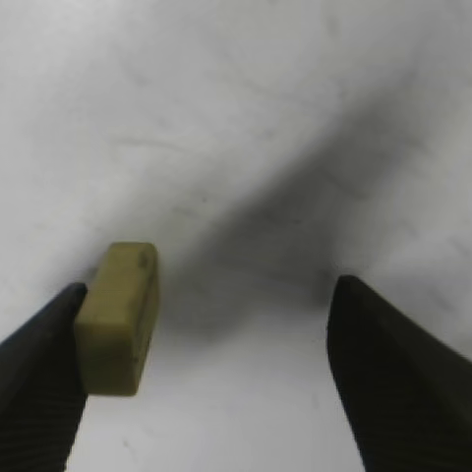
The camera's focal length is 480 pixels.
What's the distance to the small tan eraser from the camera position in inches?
3.9 inches

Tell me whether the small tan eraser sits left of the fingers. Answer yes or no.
yes

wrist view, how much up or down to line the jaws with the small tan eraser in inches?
up 0.5 inches

